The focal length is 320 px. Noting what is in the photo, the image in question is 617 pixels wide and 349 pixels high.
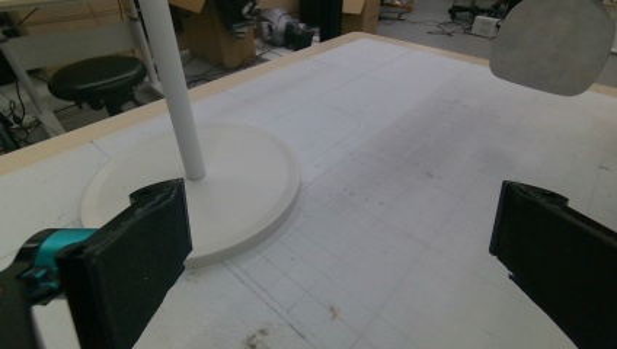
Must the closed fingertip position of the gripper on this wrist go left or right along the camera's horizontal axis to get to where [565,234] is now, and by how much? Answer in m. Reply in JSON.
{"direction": "right", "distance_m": 0.046}

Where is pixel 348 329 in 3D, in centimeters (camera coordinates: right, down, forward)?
(2.7, 10.4, 21.2)

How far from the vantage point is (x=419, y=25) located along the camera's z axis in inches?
119.73

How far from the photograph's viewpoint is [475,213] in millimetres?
295

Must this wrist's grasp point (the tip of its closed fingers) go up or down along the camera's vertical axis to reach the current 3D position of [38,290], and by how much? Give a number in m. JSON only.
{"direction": "down", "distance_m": 0.017}

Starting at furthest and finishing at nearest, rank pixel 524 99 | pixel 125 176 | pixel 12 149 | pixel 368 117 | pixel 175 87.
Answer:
pixel 12 149
pixel 524 99
pixel 368 117
pixel 125 176
pixel 175 87

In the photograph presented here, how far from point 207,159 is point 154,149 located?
0.222 ft

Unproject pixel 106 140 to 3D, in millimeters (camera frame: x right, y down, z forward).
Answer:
(-254, -43, 395)

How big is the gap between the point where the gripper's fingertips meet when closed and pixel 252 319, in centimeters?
14.7

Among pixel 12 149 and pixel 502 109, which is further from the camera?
pixel 12 149

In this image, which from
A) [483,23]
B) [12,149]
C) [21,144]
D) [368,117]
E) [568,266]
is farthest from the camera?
[483,23]

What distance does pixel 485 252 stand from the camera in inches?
10.27

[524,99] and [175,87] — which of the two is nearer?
[175,87]

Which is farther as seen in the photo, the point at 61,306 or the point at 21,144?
the point at 21,144

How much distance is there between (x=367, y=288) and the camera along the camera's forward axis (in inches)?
9.25

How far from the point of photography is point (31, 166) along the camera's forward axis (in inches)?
13.93

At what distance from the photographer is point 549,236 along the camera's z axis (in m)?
0.072

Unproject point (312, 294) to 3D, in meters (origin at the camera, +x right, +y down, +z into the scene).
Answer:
(0.002, 0.088, 0.231)

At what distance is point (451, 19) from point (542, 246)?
3814mm

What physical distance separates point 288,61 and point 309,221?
417mm

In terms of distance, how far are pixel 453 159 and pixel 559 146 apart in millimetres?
144

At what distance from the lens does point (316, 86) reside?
520 millimetres

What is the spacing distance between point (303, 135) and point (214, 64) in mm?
2129

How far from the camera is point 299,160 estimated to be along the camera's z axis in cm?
35.9

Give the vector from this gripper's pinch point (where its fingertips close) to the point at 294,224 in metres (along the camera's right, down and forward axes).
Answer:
(-0.022, 0.038, 0.171)

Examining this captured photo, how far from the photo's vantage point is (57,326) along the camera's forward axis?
213 millimetres

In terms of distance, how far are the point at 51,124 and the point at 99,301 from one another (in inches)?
75.39
